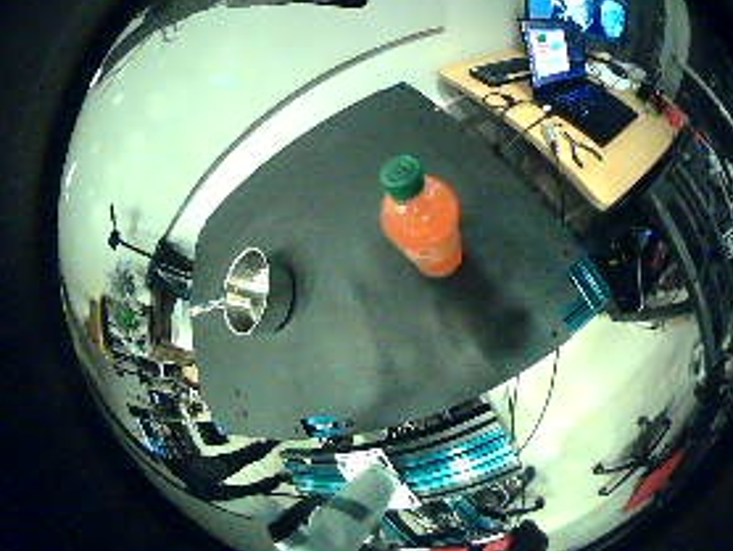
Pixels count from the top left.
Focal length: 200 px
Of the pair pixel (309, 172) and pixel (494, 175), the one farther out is pixel (309, 172).
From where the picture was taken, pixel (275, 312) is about 397 millimetres away.
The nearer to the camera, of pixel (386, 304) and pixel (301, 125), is pixel (386, 304).
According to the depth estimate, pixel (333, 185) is 492 millimetres from the camera.
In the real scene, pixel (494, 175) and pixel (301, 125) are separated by 758 millimetres, point to point.
